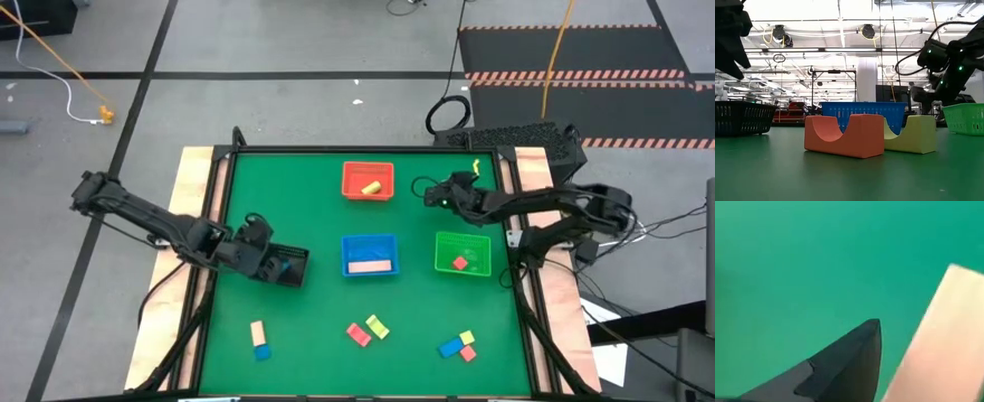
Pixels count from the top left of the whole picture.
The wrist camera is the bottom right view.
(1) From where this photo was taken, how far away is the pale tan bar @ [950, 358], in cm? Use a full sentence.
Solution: Seen from the camera, the pale tan bar @ [950, 358] lies at a depth of 10 cm.
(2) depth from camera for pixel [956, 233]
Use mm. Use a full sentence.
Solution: In this image, the depth of pixel [956, 233] is roughly 149 mm.
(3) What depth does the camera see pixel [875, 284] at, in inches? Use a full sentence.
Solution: Relative to the camera, pixel [875, 284] sits at a depth of 6 in.
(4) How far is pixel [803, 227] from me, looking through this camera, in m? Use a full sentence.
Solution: Pixel [803, 227] lies at roughly 0.18 m from the camera.
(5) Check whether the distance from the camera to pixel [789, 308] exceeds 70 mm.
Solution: yep
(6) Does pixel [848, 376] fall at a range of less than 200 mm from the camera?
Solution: yep
